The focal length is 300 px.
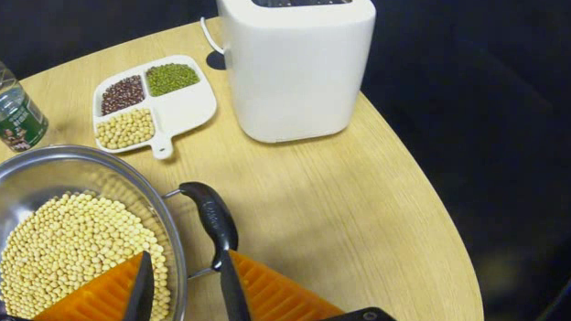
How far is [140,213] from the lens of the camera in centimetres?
22.6

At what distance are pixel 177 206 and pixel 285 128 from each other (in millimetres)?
135

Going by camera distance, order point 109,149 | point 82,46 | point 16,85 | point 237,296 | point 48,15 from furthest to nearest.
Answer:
point 82,46 > point 48,15 > point 109,149 > point 16,85 > point 237,296

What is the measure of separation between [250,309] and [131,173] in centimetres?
15.5

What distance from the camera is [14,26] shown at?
31.7cm

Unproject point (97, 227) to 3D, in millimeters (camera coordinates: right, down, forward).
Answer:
(-170, 78, 229)

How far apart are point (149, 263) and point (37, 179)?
20.9cm

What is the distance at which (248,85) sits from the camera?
0.792 ft

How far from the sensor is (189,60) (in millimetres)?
379

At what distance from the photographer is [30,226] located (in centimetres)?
21.6

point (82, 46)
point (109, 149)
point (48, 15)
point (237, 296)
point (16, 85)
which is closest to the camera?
point (237, 296)

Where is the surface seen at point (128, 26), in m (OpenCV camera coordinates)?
(-0.296, -0.305, 0.464)

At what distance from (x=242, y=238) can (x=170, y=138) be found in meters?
0.144

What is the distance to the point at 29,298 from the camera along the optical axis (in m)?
0.172

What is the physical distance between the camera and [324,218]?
0.266 m

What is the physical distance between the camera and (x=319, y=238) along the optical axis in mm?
254

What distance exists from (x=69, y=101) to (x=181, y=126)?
0.227m

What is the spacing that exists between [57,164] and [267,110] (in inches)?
8.35

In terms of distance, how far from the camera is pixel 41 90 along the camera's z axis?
0.370 meters

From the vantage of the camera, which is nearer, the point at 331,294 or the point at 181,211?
the point at 331,294

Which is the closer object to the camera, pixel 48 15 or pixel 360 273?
pixel 360 273

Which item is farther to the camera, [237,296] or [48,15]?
[48,15]

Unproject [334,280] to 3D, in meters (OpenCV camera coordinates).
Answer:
(0.049, 0.113, 0.230)
